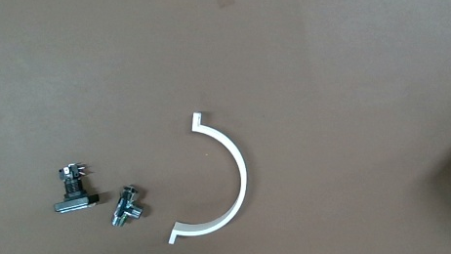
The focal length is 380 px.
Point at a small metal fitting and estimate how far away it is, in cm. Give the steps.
Position in the image: (126, 209)
Edges: (123, 224), (136, 190)
Size in the image = sqrt((136 - 123)^2 + (224 - 190)^2) = 36 px
True size ≈ 5.6 cm
Depth = focal length * true size / size in the image = 380 * 5.6 / 36 = 59.1 cm
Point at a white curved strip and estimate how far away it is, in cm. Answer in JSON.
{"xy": [181, 229], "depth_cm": 55.5}
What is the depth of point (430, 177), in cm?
56.5
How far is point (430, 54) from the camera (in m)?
0.540
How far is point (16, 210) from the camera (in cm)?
55.6
